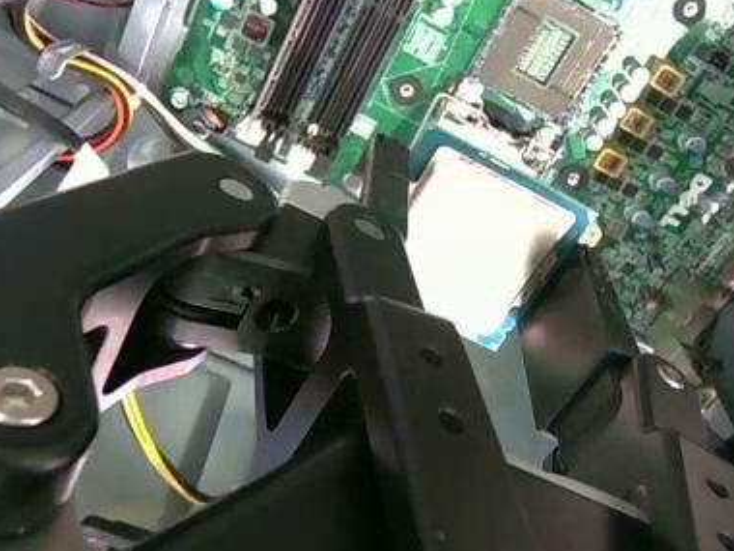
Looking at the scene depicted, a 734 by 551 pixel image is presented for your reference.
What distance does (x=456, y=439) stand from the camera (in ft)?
0.25

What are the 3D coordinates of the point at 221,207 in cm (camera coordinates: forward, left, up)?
(10.4, 1.9, 0.9)

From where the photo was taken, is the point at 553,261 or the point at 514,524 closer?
the point at 514,524

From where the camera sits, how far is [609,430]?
0.11 meters

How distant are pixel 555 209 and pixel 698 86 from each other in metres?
0.17

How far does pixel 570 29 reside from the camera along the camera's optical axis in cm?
27.0

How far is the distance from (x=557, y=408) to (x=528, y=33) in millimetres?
182

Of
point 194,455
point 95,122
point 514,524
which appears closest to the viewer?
point 514,524

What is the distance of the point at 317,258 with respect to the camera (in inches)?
4.37

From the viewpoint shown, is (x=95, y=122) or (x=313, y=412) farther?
(x=95, y=122)

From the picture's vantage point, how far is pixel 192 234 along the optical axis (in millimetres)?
97

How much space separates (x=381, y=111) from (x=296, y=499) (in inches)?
9.32

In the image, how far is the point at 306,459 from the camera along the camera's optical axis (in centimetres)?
7.7

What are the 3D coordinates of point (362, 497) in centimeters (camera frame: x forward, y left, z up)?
(7.4, 0.0, -2.2)

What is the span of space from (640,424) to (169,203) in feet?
0.23

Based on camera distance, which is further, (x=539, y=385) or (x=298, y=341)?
(x=539, y=385)

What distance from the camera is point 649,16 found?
0.27m

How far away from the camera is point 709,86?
27.8 cm

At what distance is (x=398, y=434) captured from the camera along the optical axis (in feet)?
0.25

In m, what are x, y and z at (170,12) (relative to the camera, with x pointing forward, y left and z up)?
(0.286, 0.071, 0.096)

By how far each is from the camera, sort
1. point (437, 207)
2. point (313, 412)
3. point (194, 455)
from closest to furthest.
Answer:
point (313, 412)
point (437, 207)
point (194, 455)

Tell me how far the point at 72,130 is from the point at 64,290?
17.5 cm
